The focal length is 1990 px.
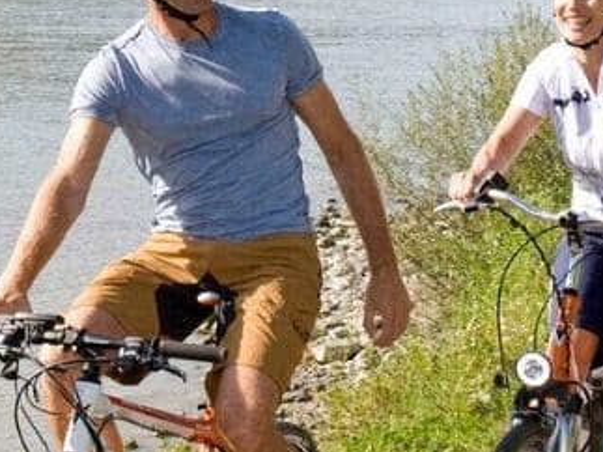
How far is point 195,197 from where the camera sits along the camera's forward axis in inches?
168

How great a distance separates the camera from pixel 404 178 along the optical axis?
15.8 meters

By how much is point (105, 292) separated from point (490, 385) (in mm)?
4124

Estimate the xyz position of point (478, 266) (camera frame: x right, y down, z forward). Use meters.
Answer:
(1.11, 0.25, 12.55)

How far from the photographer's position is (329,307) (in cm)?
1545

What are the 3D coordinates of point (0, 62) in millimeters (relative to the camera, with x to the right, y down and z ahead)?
(-7167, -3892, 47131)

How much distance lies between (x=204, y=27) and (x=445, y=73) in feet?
42.6

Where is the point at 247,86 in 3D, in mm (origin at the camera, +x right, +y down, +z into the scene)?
(-114, -292, 4171)

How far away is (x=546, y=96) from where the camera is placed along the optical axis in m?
4.94

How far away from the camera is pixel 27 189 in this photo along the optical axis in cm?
2444

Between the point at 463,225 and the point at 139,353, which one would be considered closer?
the point at 139,353

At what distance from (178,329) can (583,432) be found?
115 centimetres

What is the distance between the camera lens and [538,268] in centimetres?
1192

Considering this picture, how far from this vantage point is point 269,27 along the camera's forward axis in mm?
4270

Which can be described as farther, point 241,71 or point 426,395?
point 426,395

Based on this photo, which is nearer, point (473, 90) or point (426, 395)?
point (426, 395)

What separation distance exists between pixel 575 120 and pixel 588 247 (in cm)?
32

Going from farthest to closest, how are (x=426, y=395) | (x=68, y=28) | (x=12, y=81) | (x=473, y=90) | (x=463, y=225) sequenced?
(x=68, y=28), (x=12, y=81), (x=473, y=90), (x=463, y=225), (x=426, y=395)

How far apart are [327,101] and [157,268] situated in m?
0.53

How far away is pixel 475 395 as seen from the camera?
8013 millimetres

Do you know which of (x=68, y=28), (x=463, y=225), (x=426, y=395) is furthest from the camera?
(x=68, y=28)

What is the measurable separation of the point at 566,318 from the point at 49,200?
1.39 m

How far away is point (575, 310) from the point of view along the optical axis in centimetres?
477
